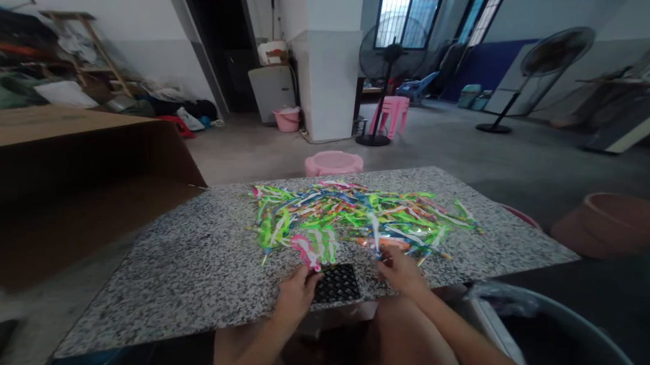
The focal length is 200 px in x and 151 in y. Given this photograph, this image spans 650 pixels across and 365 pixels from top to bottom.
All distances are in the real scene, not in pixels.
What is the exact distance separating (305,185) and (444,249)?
52.6 centimetres

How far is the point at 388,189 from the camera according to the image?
767 mm

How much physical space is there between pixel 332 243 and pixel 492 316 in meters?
0.501

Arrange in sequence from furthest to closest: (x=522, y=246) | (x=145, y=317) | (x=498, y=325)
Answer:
(x=522, y=246) → (x=498, y=325) → (x=145, y=317)

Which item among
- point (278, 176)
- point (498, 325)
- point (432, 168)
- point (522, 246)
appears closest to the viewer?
point (498, 325)

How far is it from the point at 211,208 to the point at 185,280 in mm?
305

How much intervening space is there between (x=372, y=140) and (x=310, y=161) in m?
1.629

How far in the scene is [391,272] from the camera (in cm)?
34.7

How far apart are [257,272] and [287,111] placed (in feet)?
9.018

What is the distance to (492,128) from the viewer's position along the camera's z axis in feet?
10.241

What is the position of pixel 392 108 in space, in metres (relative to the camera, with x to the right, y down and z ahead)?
(0.783, -1.139, 2.414)

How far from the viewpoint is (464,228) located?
0.568m

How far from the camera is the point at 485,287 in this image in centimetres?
54.9

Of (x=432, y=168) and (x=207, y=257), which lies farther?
(x=432, y=168)

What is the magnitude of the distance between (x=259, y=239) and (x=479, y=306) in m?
0.614

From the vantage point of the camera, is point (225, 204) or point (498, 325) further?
point (225, 204)

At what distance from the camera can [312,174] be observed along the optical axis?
3.551ft

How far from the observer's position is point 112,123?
1.752ft

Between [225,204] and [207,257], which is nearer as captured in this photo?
[207,257]

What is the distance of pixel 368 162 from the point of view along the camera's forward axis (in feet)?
6.884

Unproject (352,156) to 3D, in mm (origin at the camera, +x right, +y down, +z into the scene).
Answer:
(155, -194, 1153)

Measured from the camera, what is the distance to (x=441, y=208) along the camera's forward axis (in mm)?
647

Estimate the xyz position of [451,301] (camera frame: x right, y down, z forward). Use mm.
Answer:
(398, 499, 571)
